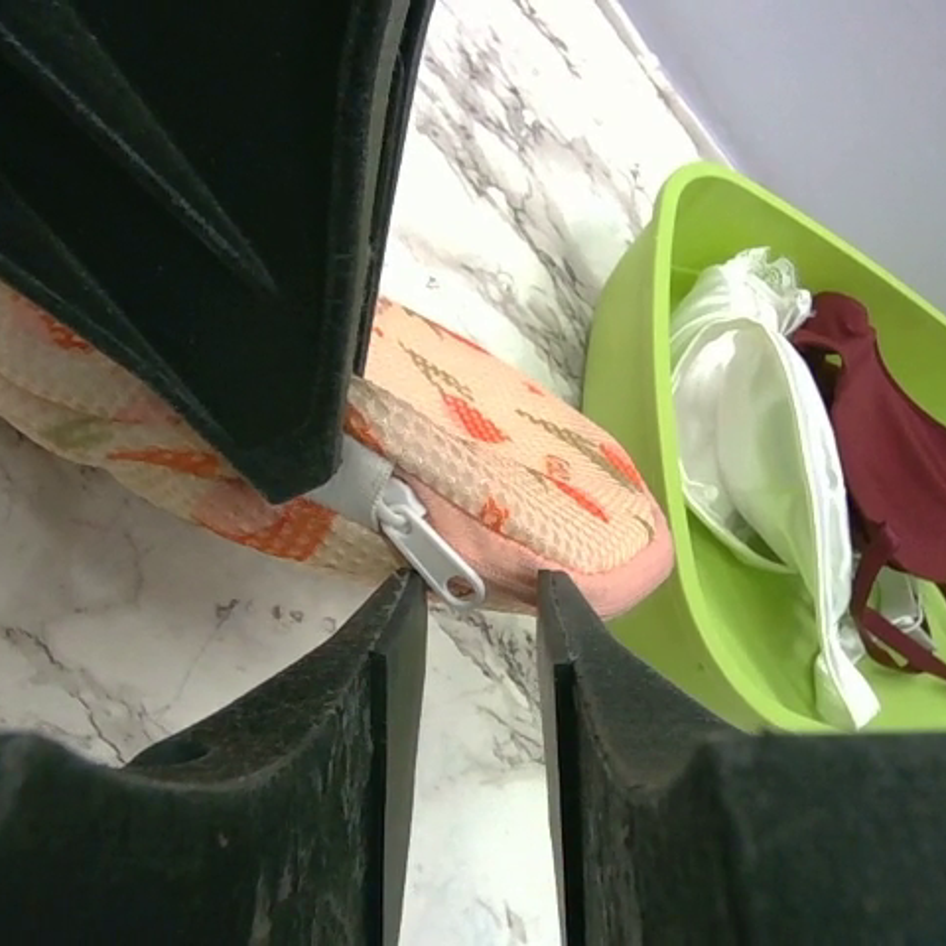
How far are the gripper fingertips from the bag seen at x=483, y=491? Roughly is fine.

About 0.02 m.

